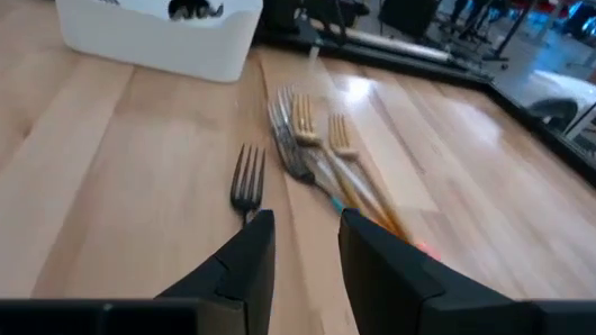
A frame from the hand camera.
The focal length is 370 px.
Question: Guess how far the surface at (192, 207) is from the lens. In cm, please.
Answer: 23.5 centimetres

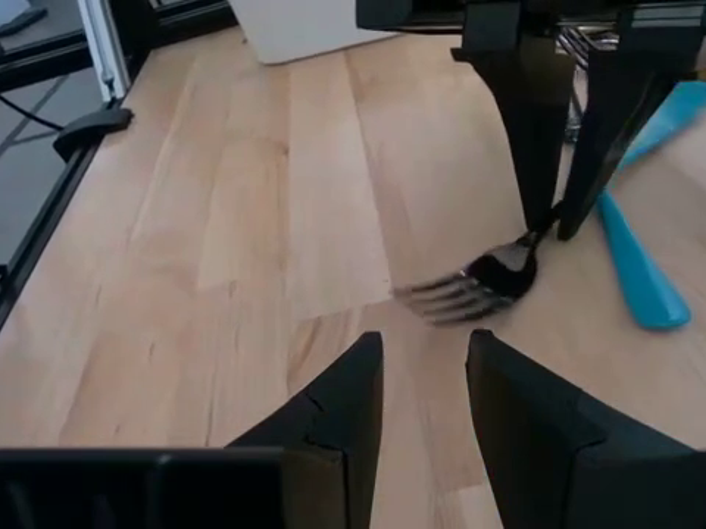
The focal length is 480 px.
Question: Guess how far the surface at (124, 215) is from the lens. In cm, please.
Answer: 29.5 centimetres

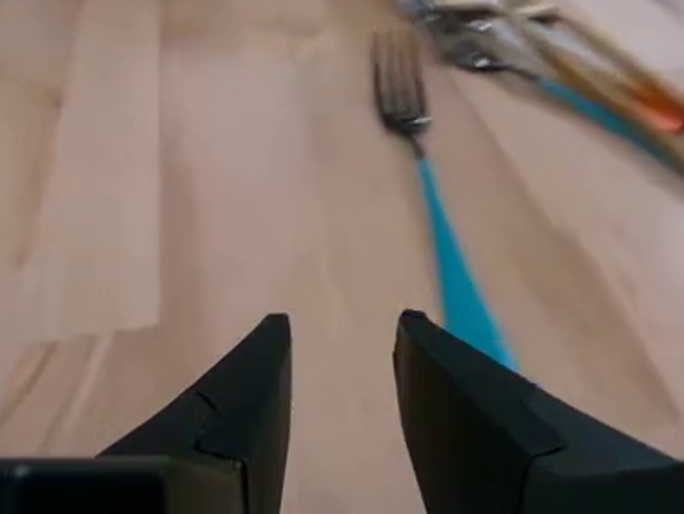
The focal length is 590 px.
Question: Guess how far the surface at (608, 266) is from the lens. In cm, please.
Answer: 20.3 centimetres

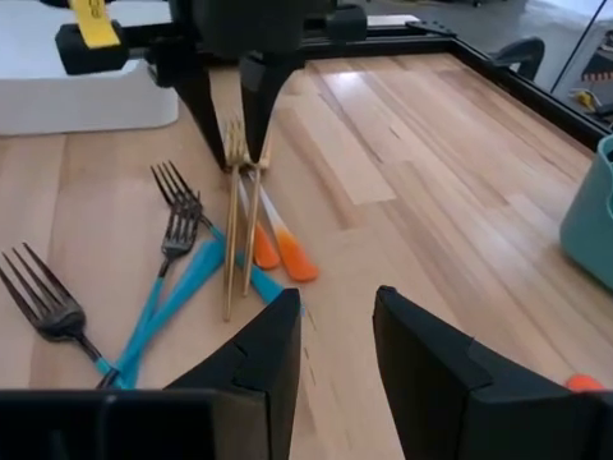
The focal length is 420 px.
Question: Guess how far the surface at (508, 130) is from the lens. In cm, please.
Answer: 46.7 centimetres

